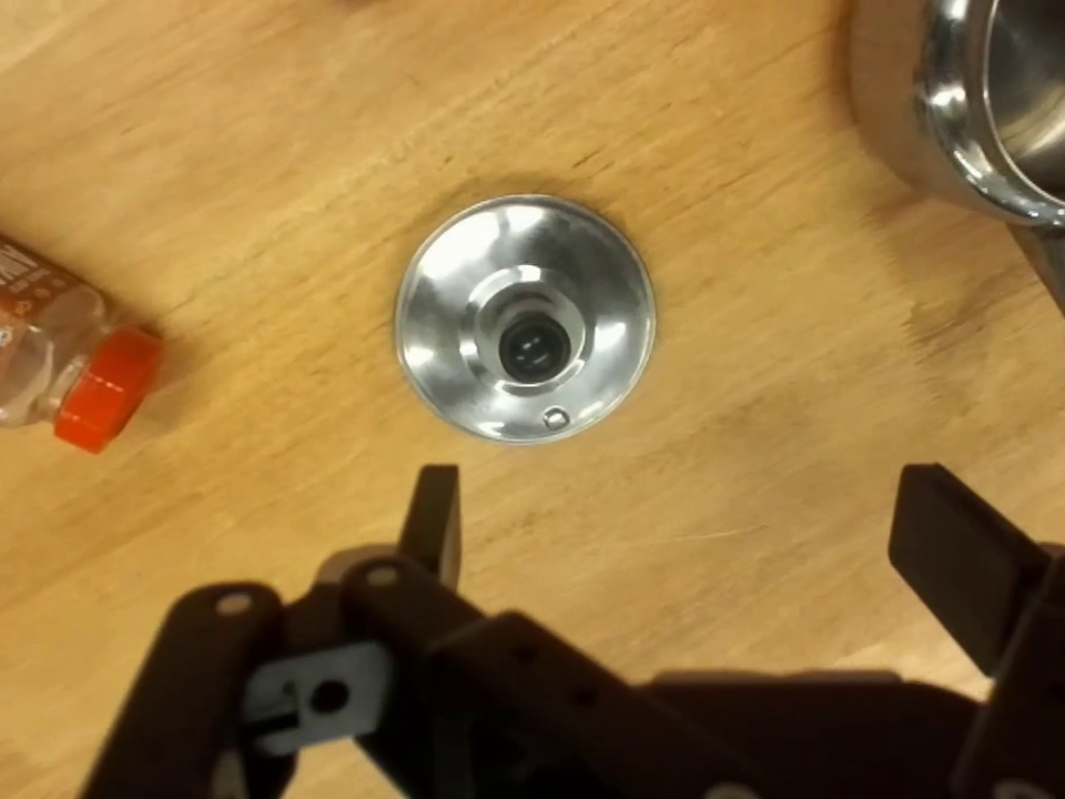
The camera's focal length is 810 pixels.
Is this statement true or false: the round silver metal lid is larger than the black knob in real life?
true
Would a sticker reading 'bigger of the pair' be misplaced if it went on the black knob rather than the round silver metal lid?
yes
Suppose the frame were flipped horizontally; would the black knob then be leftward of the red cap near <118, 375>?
yes
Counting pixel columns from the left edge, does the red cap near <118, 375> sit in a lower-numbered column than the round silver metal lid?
yes
